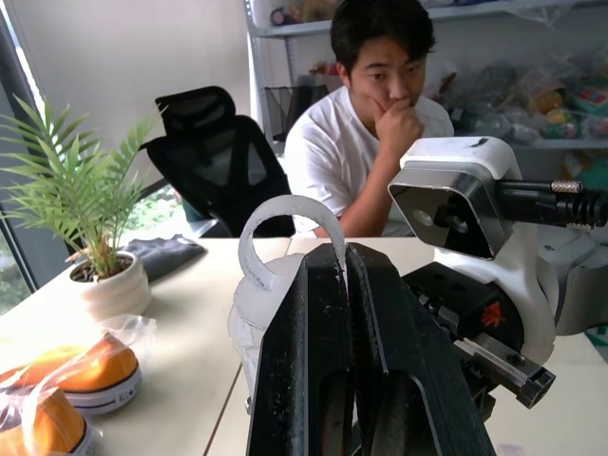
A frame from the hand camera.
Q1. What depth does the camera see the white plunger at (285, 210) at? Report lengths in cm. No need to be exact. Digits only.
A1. 11

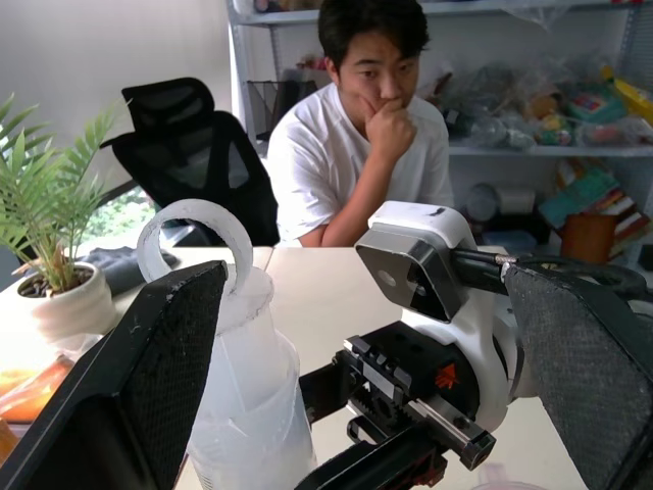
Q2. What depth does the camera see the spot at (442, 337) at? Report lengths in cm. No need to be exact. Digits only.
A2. 18

